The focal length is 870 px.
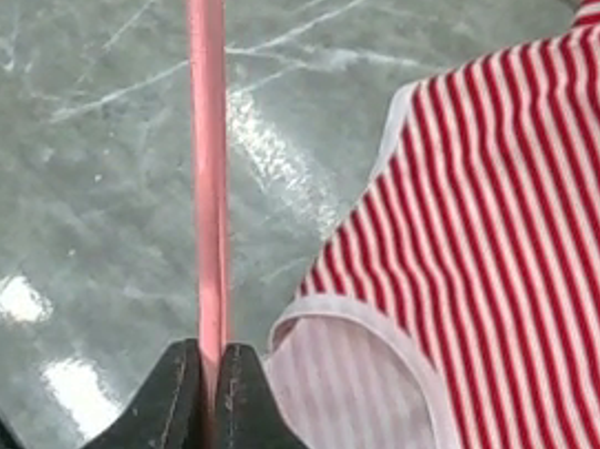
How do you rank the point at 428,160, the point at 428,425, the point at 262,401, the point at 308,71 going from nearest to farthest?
the point at 262,401
the point at 428,425
the point at 428,160
the point at 308,71

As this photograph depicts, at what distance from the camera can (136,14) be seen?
1.666 ft

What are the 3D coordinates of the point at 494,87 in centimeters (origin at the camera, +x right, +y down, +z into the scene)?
(9.4, -6.7, 43.3)

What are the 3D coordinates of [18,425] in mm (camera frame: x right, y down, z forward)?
(-147, 105, 442)

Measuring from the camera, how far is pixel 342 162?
0.466 meters

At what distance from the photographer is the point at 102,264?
46.4 cm

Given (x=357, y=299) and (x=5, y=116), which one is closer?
(x=357, y=299)

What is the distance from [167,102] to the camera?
0.488m

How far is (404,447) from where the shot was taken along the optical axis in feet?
1.347

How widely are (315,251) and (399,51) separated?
121 mm

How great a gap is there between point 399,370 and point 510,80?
15.0 centimetres

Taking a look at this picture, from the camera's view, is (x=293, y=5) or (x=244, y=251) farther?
(x=293, y=5)

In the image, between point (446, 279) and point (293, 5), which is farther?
point (293, 5)

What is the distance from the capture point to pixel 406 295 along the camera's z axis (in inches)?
16.44

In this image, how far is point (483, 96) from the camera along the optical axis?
0.435 m

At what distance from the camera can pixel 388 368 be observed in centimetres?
40.9

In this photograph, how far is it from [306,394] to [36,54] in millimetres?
258

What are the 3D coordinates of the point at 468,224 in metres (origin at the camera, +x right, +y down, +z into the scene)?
(0.080, 0.000, 0.424)

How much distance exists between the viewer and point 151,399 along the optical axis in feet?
0.366

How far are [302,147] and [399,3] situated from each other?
0.099m

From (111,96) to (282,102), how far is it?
0.099 m

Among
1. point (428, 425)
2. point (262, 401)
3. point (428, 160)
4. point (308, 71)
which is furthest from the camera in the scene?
point (308, 71)

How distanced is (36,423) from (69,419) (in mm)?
18
